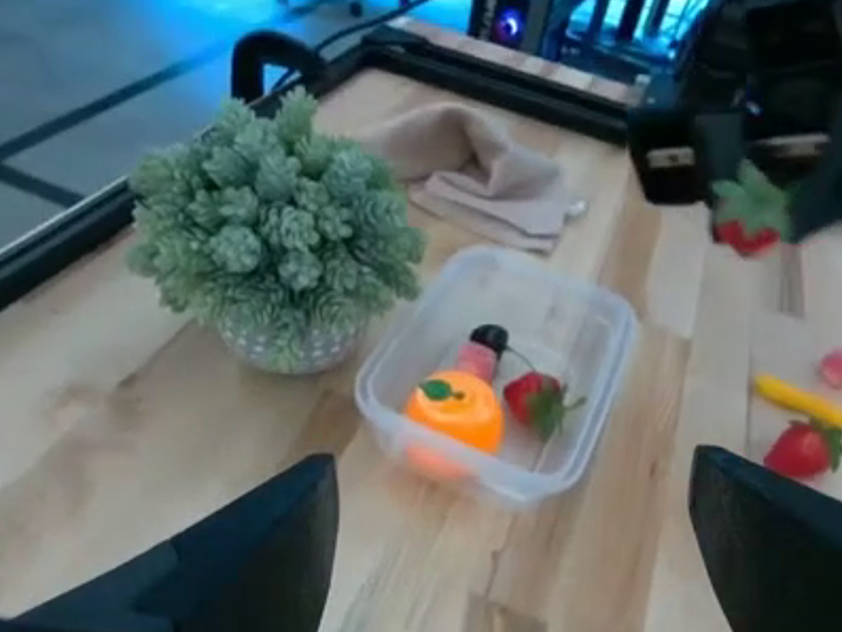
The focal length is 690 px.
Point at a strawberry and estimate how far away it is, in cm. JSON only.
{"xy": [807, 452], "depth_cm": 40.7}
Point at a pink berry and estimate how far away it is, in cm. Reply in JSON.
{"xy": [838, 367], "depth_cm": 49.2}
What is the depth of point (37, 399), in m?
0.367
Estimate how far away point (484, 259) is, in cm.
44.9
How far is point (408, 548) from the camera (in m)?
0.342
